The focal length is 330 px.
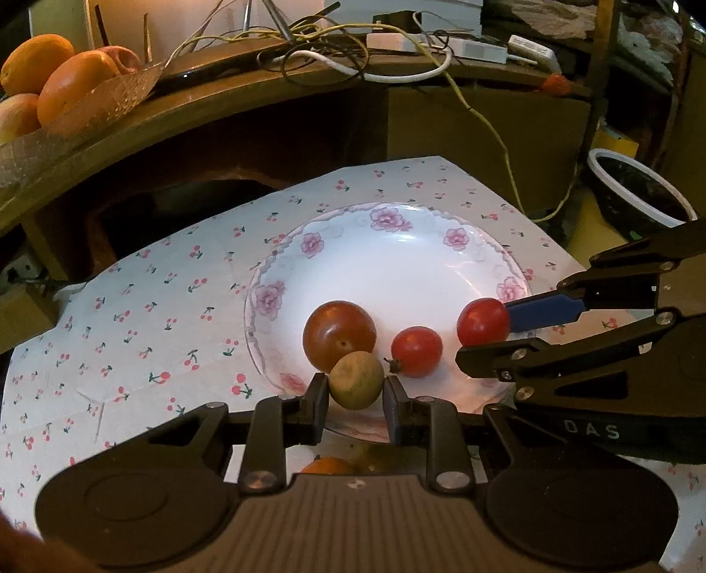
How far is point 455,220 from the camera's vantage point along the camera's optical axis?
0.240m

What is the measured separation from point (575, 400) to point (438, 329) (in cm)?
13.7

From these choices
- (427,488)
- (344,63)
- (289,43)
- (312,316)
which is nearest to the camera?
(427,488)

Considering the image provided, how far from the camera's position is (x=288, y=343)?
7.98 inches

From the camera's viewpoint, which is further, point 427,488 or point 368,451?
point 368,451

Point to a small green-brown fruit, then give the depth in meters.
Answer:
(355,386), 0.148 meters

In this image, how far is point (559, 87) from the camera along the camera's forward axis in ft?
1.140

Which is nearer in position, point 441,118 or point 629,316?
point 629,316

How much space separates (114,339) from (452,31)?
661 millimetres

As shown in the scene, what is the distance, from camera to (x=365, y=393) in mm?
149

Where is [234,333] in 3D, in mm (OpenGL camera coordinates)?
(-87, -21, -226)

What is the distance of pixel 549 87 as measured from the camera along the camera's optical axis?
357mm

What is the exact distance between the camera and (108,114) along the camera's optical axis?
7.31 inches

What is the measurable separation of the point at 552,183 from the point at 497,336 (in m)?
0.502

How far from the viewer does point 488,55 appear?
0.399m

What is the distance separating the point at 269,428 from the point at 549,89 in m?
0.562

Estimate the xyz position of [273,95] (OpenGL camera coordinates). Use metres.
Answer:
(-0.074, 0.190, -0.248)

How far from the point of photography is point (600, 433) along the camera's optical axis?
7.0 centimetres
